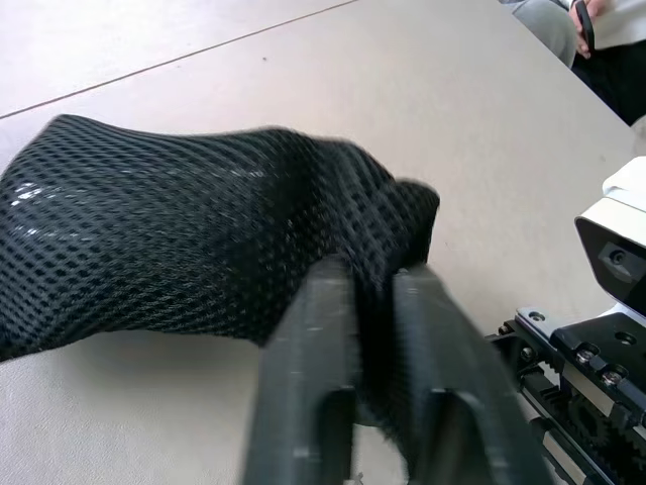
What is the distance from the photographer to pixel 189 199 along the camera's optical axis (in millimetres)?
106

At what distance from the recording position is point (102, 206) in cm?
10.8

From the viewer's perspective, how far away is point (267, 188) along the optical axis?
0.105m

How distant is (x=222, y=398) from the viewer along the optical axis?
14.3 centimetres

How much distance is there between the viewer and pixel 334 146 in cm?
11.7

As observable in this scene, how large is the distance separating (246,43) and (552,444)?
10.29 inches

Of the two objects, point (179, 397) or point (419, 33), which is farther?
point (419, 33)

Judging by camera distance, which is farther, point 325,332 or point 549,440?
point 549,440

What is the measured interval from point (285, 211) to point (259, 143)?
0.070 feet

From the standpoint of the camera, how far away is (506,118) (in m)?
0.356

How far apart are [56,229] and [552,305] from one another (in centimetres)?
27.2

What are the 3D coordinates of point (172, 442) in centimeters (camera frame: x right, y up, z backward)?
(-5.1, -6.6, -13.2)

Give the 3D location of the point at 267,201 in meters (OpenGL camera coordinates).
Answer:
(-0.015, 0.011, -0.104)

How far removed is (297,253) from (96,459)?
0.092 metres

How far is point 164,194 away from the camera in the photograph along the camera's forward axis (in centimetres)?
10.8

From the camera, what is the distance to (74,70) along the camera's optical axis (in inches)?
7.32

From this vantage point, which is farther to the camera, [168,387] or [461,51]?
[461,51]

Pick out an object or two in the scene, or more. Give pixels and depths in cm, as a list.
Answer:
- black drawstring pouch (191, 253): 10.2 cm
